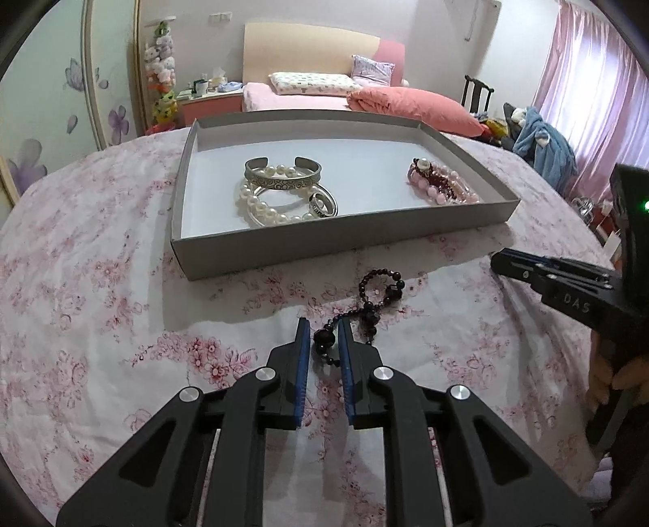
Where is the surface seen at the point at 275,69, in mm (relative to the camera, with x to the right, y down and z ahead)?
(-391, -1562, 1548)

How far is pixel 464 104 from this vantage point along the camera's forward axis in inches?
73.62

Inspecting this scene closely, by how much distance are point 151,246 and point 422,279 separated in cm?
19.2

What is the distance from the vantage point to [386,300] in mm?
147

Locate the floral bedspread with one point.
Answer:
(102, 324)

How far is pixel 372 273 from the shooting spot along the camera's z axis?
0.158 meters

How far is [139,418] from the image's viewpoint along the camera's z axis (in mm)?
80

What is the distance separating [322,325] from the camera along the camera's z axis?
5.20 inches

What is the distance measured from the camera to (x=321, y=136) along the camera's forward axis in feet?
0.938

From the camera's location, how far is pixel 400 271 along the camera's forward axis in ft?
0.540

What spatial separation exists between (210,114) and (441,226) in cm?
189.3

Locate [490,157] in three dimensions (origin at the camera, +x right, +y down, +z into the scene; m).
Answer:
(0.347, -0.222, 0.402)

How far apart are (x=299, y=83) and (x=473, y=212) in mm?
1728

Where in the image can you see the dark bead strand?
[375,298]

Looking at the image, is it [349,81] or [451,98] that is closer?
[349,81]

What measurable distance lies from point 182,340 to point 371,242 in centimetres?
13.3

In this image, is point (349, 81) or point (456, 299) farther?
point (349, 81)

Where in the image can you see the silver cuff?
(282, 176)

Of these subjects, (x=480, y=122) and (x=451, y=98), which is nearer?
(x=480, y=122)

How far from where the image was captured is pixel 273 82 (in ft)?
4.804
